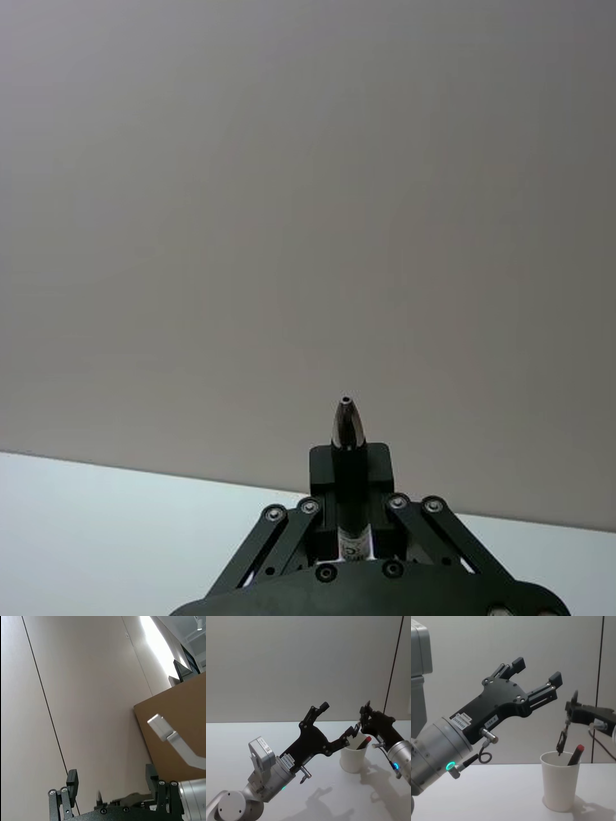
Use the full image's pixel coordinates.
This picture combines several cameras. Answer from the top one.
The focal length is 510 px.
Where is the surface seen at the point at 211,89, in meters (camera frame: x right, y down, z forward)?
(-0.088, -0.201, 0.468)

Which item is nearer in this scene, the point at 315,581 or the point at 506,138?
the point at 315,581

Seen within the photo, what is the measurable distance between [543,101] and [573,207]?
83 mm

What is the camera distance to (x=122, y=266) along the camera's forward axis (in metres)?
0.569

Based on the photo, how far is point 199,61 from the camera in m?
0.459

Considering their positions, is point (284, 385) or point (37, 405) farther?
point (37, 405)

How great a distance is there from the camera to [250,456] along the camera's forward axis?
0.588m

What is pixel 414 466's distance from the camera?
505mm

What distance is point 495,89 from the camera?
37.5 cm

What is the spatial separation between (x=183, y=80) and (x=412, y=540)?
459 millimetres

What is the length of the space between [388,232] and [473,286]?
0.088 m

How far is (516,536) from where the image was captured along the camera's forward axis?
467mm

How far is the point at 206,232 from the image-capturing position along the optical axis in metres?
0.522

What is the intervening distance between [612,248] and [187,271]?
0.401 metres

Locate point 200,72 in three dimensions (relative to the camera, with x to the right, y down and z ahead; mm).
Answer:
(-97, -214, 464)

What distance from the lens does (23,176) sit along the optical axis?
57.2cm

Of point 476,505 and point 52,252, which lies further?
point 52,252

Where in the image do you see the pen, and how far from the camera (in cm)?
(348, 483), 15.0 cm
